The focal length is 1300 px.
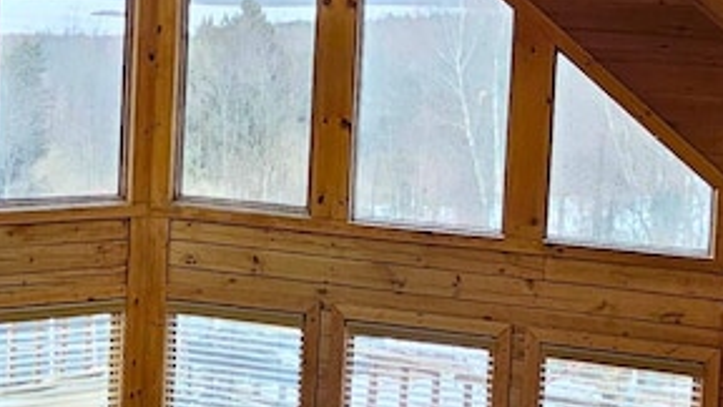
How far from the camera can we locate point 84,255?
630cm

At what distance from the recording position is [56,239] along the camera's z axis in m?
6.21

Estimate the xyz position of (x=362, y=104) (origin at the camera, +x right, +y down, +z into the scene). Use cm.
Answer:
(1, -48, 629)

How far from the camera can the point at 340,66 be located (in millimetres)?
6229

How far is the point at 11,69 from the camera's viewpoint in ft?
19.8

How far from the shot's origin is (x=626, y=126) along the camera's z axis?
6080mm

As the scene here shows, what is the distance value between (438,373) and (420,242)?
64 cm

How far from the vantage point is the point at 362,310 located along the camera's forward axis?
635 centimetres

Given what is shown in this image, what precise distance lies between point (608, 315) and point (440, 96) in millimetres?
1252

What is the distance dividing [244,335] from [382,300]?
72cm

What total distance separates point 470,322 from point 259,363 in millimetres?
1061

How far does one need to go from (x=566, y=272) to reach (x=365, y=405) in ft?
3.82

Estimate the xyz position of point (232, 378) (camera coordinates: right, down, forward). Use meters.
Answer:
(-0.65, 0.87, 6.54)

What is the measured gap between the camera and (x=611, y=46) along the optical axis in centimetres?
600

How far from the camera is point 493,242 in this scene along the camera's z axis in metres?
6.21

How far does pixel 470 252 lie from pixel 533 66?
0.91 m

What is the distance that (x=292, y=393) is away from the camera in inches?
256

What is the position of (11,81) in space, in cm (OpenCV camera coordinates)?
(-167, -58, 606)
